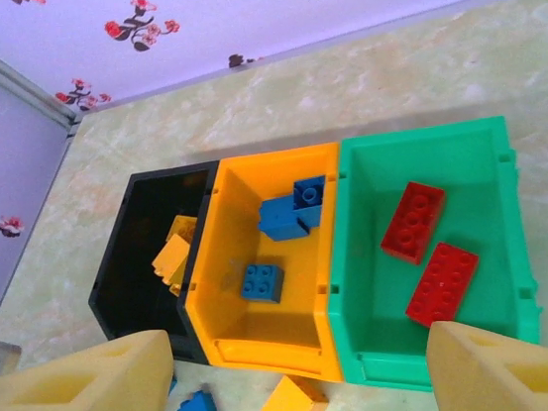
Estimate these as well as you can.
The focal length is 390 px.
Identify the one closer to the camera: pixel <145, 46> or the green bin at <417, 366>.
The green bin at <417, 366>.
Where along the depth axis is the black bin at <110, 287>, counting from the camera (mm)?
Around 387 mm.
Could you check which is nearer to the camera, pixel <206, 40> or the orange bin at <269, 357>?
The orange bin at <269, 357>.
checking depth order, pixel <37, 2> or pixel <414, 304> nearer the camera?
Pixel <414, 304>.
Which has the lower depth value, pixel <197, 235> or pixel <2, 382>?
Pixel <2, 382>.
